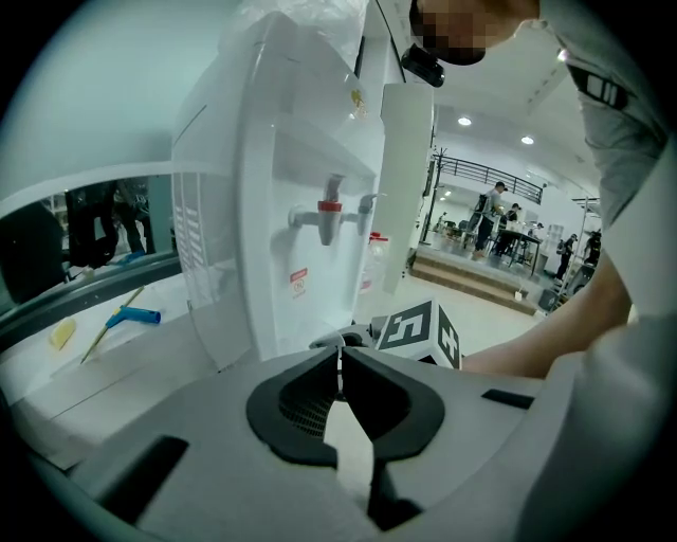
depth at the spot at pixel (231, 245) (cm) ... 10.7
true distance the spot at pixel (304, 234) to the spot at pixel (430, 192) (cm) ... 189.5
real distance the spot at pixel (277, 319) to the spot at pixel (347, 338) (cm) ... 10.1
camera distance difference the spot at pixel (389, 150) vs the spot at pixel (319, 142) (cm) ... 93.0
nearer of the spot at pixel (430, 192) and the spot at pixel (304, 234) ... spot at pixel (304, 234)
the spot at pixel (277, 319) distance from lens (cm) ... 20.6
